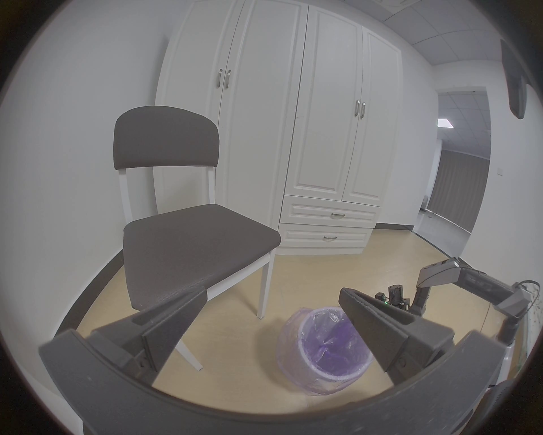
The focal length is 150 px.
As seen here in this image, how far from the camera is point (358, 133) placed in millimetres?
746

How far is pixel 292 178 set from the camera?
0.83m

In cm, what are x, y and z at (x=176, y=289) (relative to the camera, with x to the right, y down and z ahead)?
(-15.4, 11.7, 19.9)

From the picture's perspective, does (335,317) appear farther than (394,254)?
No

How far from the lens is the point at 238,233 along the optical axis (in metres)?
0.40

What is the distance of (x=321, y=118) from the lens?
70.1cm

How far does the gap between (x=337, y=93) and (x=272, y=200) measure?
2.480 ft

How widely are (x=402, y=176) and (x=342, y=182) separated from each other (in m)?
1.36

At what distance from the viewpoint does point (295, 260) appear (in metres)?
1.01

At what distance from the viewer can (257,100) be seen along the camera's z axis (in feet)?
2.08

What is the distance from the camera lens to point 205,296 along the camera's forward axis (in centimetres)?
8.9

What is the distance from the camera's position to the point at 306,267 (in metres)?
0.95

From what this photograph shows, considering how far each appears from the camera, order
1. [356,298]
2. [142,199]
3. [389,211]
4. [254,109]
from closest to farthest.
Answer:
[356,298], [254,109], [142,199], [389,211]

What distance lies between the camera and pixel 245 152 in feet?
2.43

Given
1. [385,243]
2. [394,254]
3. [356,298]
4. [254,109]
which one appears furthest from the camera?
[385,243]

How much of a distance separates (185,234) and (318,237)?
875 millimetres

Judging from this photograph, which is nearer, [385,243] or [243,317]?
[243,317]

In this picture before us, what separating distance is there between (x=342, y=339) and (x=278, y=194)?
75.5 centimetres

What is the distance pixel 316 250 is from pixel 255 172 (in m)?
0.71

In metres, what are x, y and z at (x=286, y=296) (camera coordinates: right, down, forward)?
(0.081, 0.411, 0.719)

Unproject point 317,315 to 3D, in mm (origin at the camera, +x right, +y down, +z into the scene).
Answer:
(145, 298, 390)

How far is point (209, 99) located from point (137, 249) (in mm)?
768

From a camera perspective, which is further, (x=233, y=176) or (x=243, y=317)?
(x=233, y=176)
